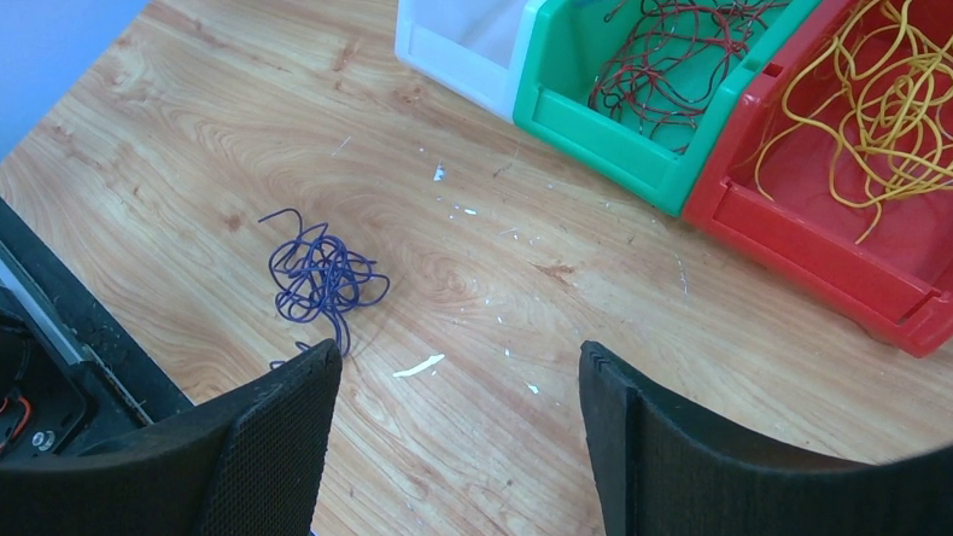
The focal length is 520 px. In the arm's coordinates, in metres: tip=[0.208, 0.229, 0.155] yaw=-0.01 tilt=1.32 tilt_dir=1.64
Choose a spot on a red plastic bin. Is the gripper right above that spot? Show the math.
Red plastic bin: at (910, 283)
Where the gripper would land: (548, 435)
Gap right in the picture ≈ 0.161 m
Gap up in the picture ≈ 0.047 m
Picture right, in the arm's axes = (cos(yaw), sin(yaw)) = (cos(-0.01), sin(-0.01)) = (1.000, -0.010)
Picture up, in the arm's axes = (-sin(yaw), cos(yaw)) = (0.010, 1.000)
Move = gap right × picture right + gap up × picture up = 0.161 × (1.000, -0.010) + 0.047 × (0.010, 1.000) = (0.161, 0.045) m
Goal = tip + move = (0.208, 0.229) + (0.161, 0.045) = (0.369, 0.274) m
Length of the move = √(0.161² + 0.045²) = 0.167 m
Lined up (within 0.02 m)? 0.167 ≥ 0.02, so no
